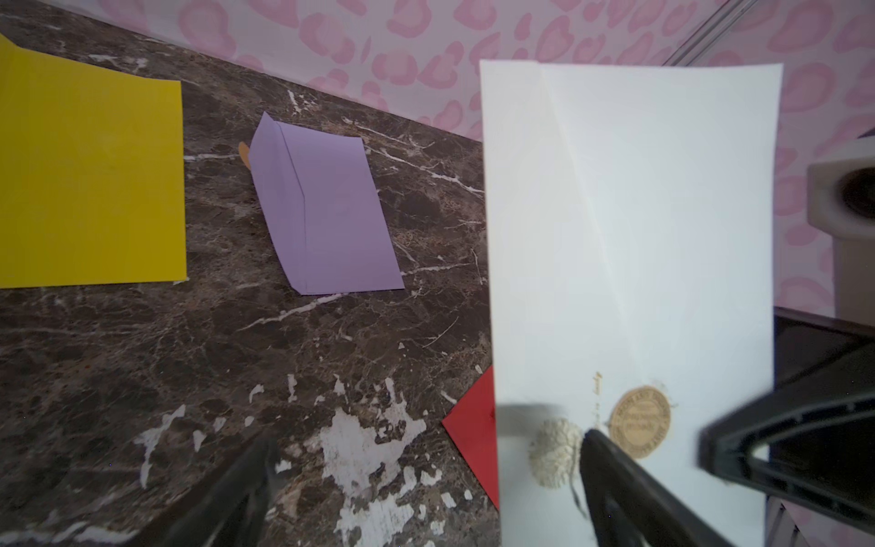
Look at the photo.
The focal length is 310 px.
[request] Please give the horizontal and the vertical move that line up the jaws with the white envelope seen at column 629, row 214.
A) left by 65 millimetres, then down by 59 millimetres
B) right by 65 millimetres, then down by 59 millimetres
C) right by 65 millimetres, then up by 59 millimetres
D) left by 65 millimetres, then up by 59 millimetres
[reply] C
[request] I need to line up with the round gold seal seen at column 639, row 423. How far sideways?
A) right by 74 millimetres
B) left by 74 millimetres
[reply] A
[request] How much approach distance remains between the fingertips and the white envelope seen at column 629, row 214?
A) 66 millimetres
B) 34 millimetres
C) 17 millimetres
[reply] B
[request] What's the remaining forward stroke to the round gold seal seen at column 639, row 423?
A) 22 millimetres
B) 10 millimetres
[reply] B
